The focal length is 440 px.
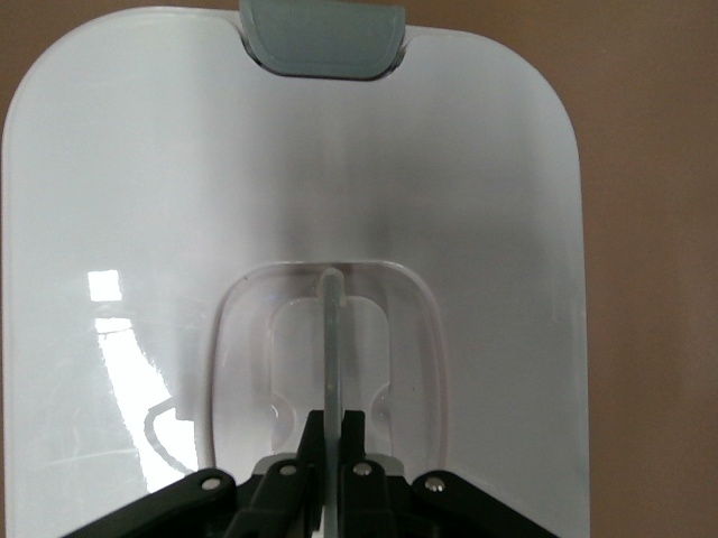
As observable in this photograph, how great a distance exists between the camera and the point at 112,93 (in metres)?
0.168

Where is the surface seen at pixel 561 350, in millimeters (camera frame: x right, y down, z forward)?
(89, 34, 193)

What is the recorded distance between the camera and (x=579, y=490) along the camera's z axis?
0.193 m

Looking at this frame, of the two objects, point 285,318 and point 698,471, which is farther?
point 698,471

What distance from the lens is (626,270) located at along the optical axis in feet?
1.175

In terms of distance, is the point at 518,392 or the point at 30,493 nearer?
the point at 30,493

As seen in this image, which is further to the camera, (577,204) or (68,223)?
(577,204)

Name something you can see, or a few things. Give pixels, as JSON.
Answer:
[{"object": "clear handle", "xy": [332, 335]}]

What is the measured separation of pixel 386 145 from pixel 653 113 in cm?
30.9

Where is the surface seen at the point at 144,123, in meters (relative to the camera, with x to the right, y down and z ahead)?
(-0.086, -0.059, 0.171)

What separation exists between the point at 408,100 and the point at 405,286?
0.081 metres

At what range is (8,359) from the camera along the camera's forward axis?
0.489 feet

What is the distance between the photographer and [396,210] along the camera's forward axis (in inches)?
7.38

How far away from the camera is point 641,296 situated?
14.18 inches

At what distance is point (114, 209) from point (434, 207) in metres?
0.129

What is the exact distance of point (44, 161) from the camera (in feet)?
0.523

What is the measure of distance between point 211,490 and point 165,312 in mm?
85

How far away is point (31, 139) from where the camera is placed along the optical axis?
0.159 m
